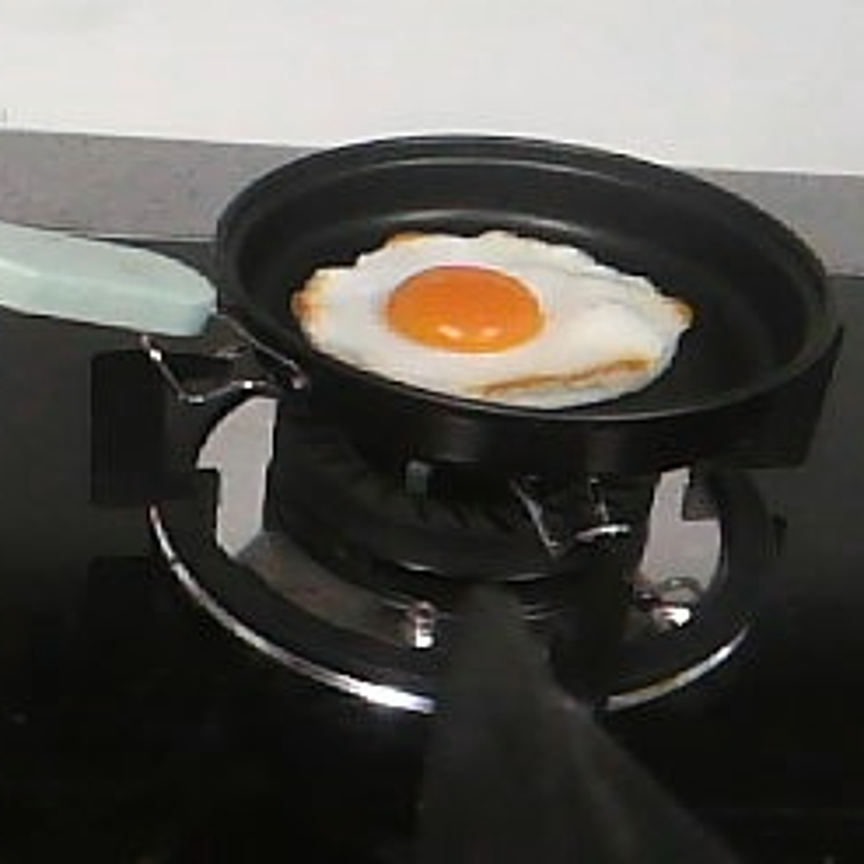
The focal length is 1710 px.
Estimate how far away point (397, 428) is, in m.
0.406
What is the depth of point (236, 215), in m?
0.476
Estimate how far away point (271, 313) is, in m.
0.457
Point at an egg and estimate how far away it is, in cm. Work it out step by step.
Pixel: (487, 316)
Edge pixels: (303, 289), (677, 342)
Span in the image = √((677 − 303)² + (342 − 289)²) = 378 px
Actual span ≈ 10.2 cm
Depth = focal length × actual span / span in the image = 1710 × 10.2 / 378 = 46.1 cm
